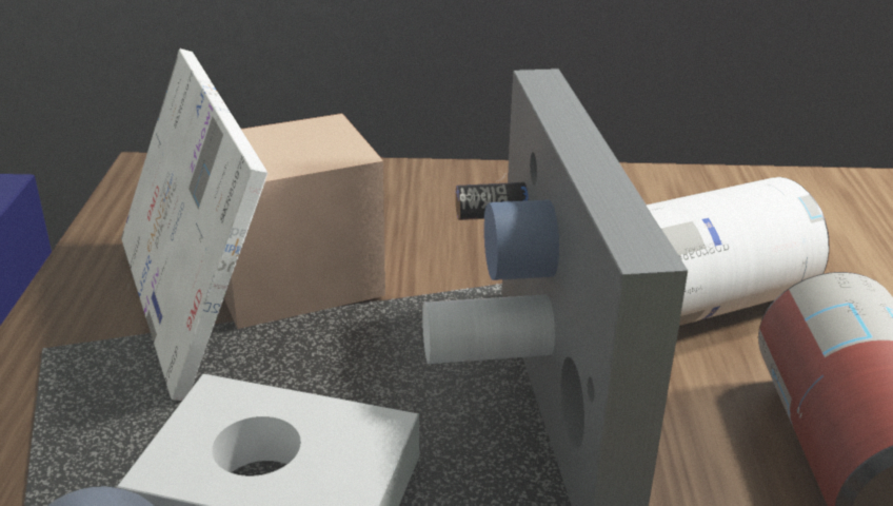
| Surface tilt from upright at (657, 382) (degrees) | 0 |
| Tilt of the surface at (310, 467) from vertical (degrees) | 90 |
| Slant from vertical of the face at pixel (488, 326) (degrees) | 41 |
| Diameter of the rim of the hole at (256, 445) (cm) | 4 |
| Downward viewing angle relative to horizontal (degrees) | 31 |
